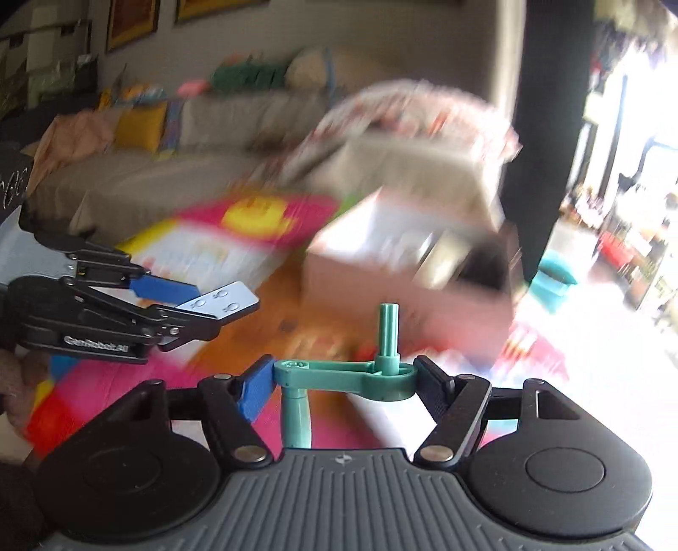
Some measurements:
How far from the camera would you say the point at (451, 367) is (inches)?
approximately 10.4 in
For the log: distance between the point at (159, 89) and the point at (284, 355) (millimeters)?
approximately 1993 mm
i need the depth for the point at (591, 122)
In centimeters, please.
approximately 221.3 cm
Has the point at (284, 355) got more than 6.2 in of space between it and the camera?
yes
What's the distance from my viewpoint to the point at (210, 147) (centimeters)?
approximately 125.0 cm
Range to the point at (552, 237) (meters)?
approximately 2.031 m
